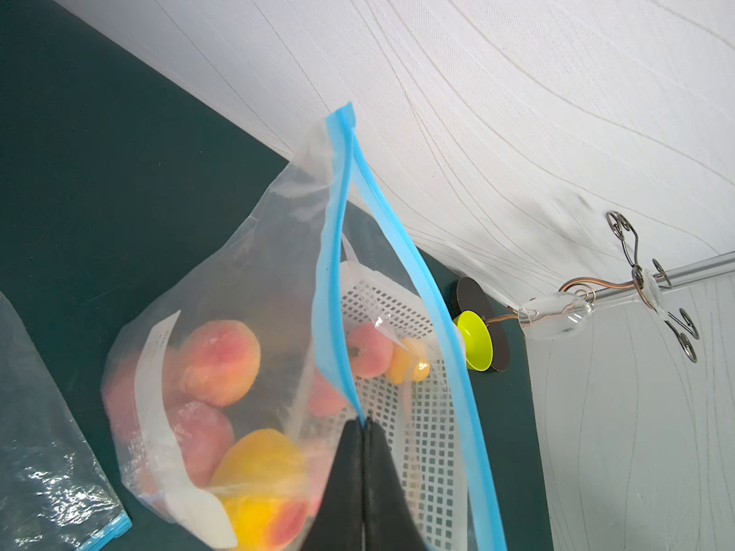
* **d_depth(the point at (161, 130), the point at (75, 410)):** 13.6 centimeters
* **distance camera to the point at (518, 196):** 57.3 centimeters
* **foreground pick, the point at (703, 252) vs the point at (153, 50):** the point at (153, 50)
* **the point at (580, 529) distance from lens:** 67.0 centimeters
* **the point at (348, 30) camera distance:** 38.2 centimeters
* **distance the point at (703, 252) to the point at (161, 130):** 99.0 centimeters
